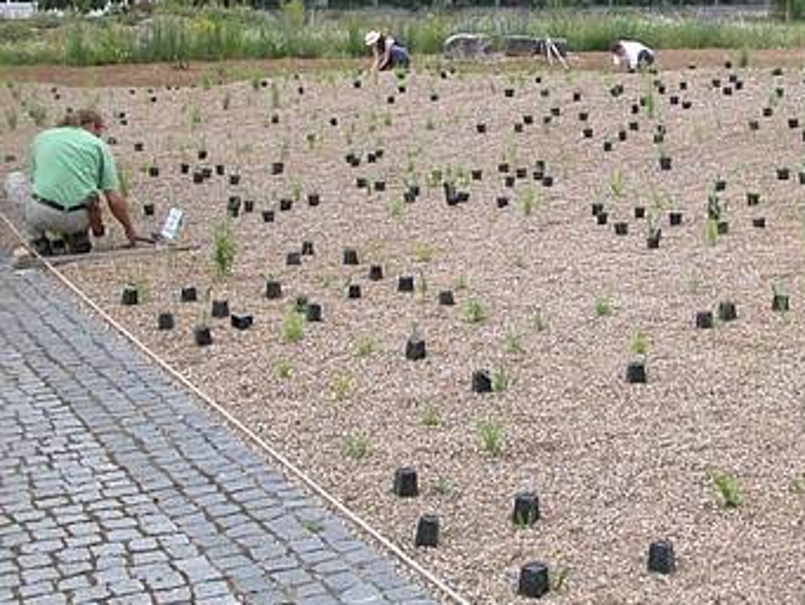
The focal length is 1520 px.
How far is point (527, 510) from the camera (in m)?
5.41
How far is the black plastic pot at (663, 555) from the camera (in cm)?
496.9
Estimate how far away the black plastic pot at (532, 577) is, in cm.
480.1
